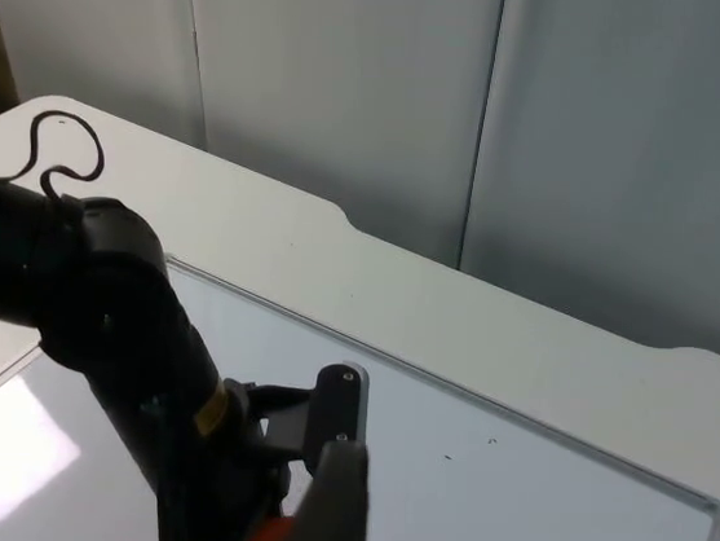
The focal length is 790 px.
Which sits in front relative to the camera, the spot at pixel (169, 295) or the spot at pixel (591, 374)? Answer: spot at pixel (169, 295)
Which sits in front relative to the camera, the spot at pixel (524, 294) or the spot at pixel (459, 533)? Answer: spot at pixel (459, 533)
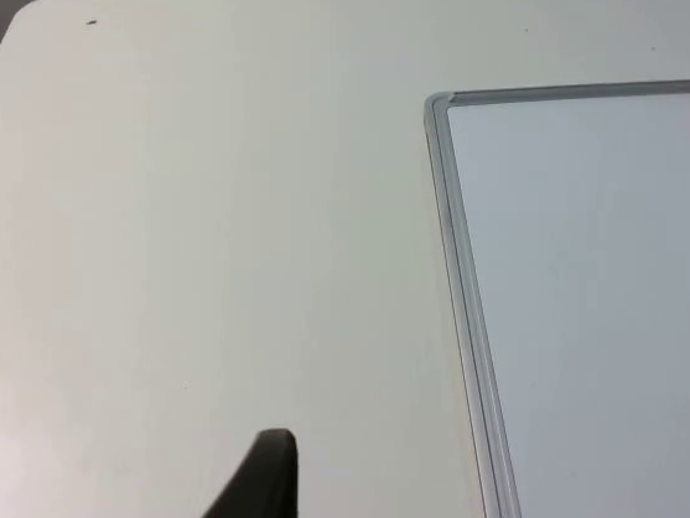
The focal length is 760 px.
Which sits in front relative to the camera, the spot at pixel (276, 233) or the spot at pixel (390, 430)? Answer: spot at pixel (390, 430)
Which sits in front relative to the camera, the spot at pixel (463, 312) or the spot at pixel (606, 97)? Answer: spot at pixel (463, 312)
